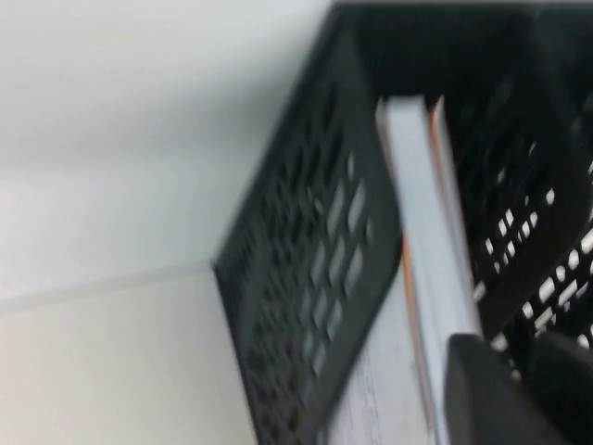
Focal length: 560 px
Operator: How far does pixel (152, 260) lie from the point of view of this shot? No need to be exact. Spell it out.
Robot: forty-three centimetres
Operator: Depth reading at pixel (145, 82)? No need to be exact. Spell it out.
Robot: twenty-two centimetres
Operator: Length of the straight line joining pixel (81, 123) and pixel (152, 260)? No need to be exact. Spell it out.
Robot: twenty centimetres
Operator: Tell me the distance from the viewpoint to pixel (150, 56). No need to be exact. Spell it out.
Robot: twenty-one centimetres
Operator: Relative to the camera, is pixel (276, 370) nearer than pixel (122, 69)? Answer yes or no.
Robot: no
